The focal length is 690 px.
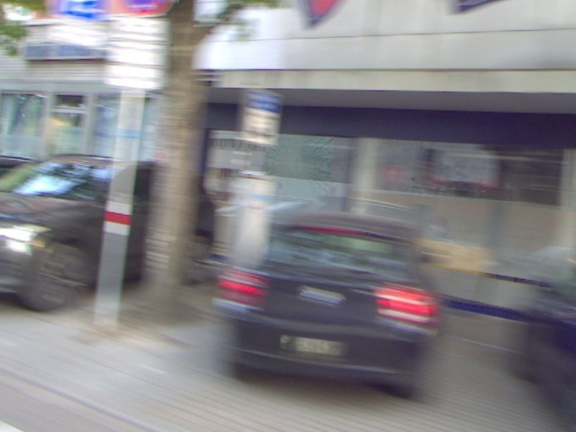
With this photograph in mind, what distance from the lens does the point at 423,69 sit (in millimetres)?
9500

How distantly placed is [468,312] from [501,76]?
12.1 feet

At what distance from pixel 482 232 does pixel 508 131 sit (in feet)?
5.10

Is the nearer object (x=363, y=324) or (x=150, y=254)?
(x=363, y=324)

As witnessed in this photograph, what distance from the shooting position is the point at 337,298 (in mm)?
5181

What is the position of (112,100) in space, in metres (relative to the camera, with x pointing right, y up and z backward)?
(-3.95, 2.57, -16.73)

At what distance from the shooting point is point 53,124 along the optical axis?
58.9 ft

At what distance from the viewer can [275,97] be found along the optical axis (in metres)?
12.1

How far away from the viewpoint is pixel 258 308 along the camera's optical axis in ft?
17.7

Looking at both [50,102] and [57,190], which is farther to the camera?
[50,102]

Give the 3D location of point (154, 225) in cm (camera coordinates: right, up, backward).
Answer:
(-141, -11, -775)

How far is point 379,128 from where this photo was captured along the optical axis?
38.6 ft

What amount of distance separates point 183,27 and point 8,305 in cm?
363

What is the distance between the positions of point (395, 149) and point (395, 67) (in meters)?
2.33

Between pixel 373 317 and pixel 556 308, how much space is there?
1.64 metres

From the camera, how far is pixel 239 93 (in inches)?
486

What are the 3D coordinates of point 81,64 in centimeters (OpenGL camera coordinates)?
(-478, 343, -1727)

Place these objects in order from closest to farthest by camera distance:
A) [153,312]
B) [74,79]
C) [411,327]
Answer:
[411,327], [153,312], [74,79]

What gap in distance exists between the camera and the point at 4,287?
744cm

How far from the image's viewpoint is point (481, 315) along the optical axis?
33.7ft

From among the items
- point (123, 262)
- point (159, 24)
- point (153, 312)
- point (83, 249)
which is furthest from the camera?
point (123, 262)

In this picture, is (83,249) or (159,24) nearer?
(159,24)

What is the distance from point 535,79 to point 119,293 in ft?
20.1
